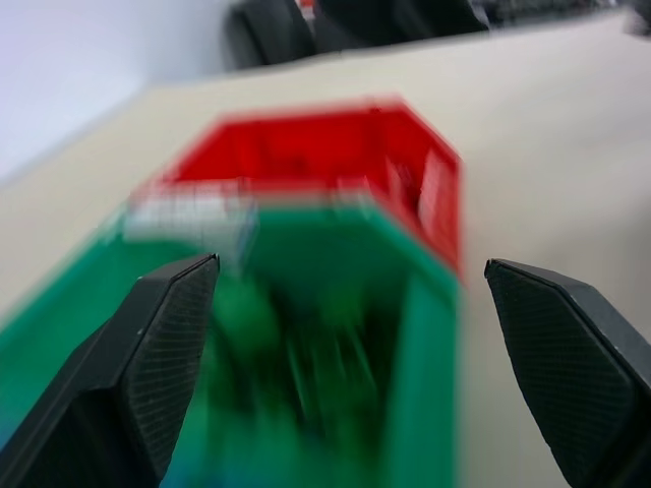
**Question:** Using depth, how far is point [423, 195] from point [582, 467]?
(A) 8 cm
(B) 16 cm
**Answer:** (B)

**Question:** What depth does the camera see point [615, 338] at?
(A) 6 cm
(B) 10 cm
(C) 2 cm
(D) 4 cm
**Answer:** (A)

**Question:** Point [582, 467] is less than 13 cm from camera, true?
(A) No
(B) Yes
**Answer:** (B)

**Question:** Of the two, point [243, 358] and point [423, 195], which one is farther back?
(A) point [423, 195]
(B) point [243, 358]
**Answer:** (A)

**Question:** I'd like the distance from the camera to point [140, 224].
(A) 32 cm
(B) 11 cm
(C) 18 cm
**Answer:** (C)

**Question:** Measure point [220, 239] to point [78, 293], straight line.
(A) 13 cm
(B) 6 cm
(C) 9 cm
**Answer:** (B)

